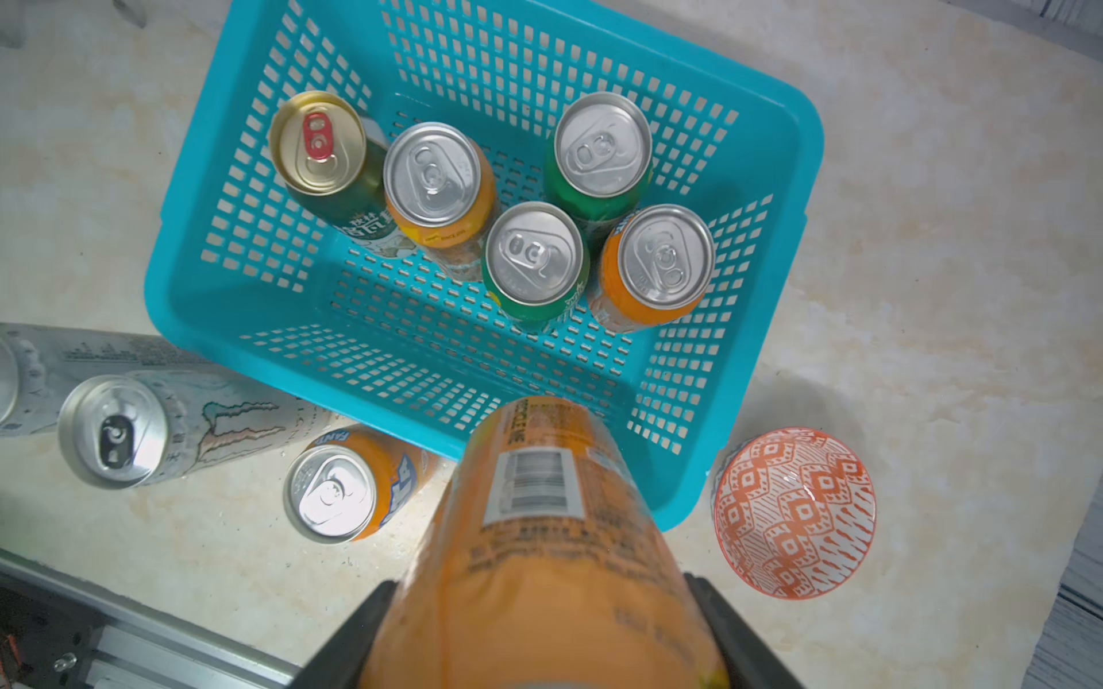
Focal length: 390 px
Quick check: width of the gold-topped can at [316, 142]? Answer in a sentence.
The gold-topped can at [316, 142] measures 5.5cm across.

Need to know the nearer one: the gold-topped can at [316, 142] or the held orange can at [537, 524]. Answer in a sentence.
Between the gold-topped can at [316, 142] and the held orange can at [537, 524], the one that comes first in depth is the held orange can.

Can you measure the gold-topped can at [316, 142] to the held orange can at [537, 524]? Answer in a sentence.
The 3D distance between the gold-topped can at [316, 142] and the held orange can at [537, 524] comes to 23.4cm.

